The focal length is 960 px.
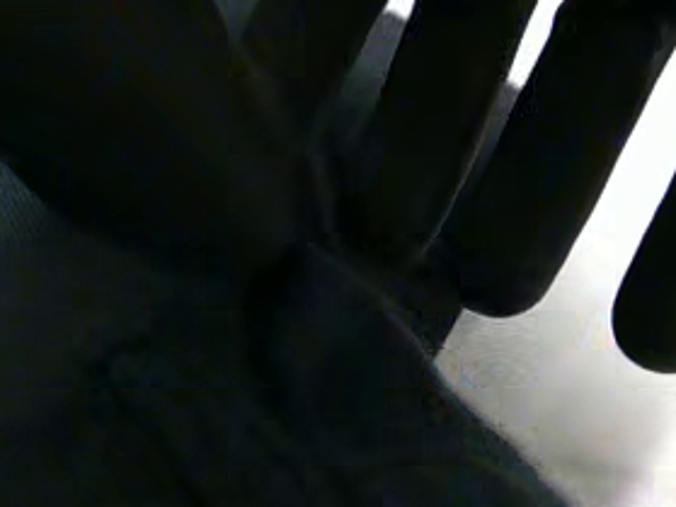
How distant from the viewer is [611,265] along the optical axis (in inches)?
9.32

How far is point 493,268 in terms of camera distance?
0.440 feet

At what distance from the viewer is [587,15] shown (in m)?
0.133

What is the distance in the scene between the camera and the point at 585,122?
0.133m

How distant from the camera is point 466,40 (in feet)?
0.449

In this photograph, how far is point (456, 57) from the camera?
137 millimetres
